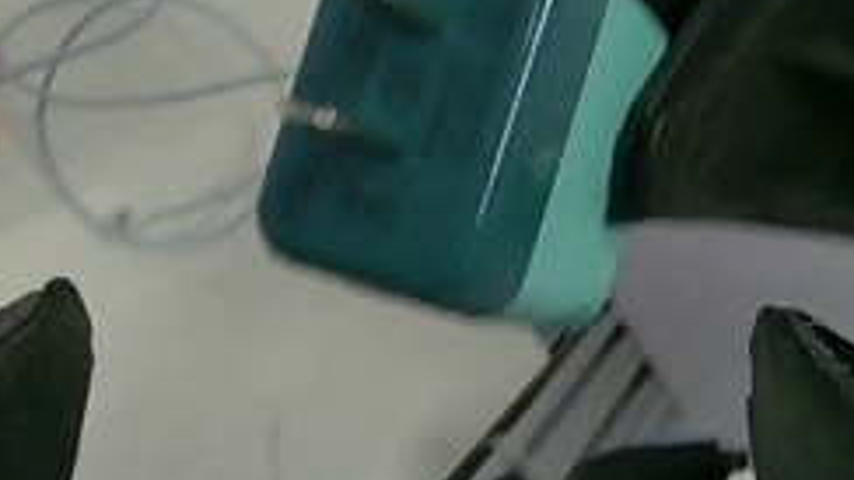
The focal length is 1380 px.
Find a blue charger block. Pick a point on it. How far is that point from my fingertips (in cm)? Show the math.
Where the fingertips would meet: pixel (416, 330), depth ≈ 14.9 cm
Blue charger block: pixel (481, 61), depth ≈ 13.7 cm
Ahead = object depth − fingertip depth = 13.7 − 14.9 = -1.2 cm
Right of the fingertips ≈ 0.7 cm
Down from the fingertips ≈ -2.8 cm
Total distance = √(ahead² + right² + down²) = √((-1.2)² + 0.7² + (-2.8)²) = 3.1 cm
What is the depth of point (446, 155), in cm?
13.7
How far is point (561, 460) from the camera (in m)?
0.74
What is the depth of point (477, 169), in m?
0.14
